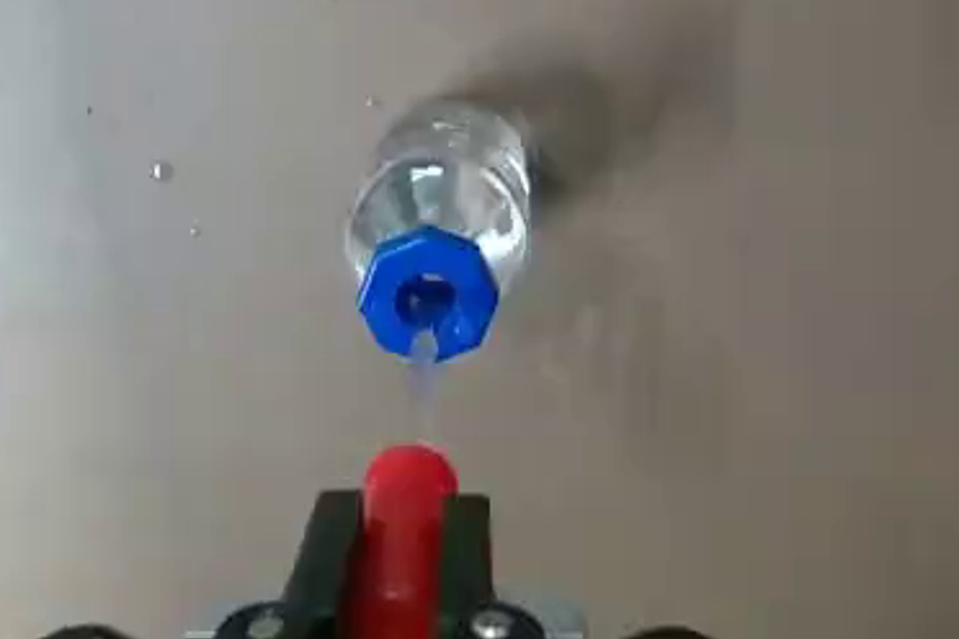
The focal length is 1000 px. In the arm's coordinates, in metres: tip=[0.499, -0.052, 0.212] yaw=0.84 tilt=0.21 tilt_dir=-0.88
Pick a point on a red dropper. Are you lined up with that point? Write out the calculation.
Red dropper: at (400, 550)
Spot straight below the gripper: (407, 541)
Gap right in the image ≈ 0.000 m
Gap up in the image ≈ 0.008 m
Image right, in the arm's axes = (cos(yaw), sin(yaw)) = (cos(0.84), sin(0.84)) = (0.667, 0.745)
Image up, in the arm's axes = (-sin(yaw), cos(yaw)) = (-0.745, 0.667)
Move = gap right * image right + gap up * image up = 0.000 * (0.667, 0.745) + 0.008 * (-0.745, 0.667) = (-0.006, 0.005) m
New position = tip + move = (0.499, -0.052) + (-0.006, 0.005) = (0.493, -0.047) m
Length of the move = sqrt((-0.006)^2 + 0.005^2) = 0.008 m
Lined up (within 0.02 m)? 0.008 < 0.02, so yes
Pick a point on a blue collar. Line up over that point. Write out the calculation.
Blue collar: at (424, 297)
Spot straight below the gripper: (407, 541)
Gap right in the image ≈ -0.005 m
Gap up in the image ≈ -0.009 m, after correcting for the viewing angle (in raw pixels, the point is above the landing spot)
Image right, in the arm's axes = (cos(yaw), sin(yaw)) = (cos(0.84), sin(0.84)) = (0.667, 0.745)
Image up, in the arm's axes = (-sin(yaw), cos(yaw)) = (-0.745, 0.667)
Move = gap right * image right + gap up * image up = -0.005 * (0.667, 0.745) + (-0.009) * (-0.745, 0.667) = (0.003, -0.010) m
New position = tip + move = (0.499, -0.052) + (0.003, -0.010) = (0.502, -0.062) m
Length of the move = sqrt(0.003^2 + (-0.010)^2) = 0.010 m
Lined up before the move (within 0.02 m)? 0.010 < 0.02, so yes
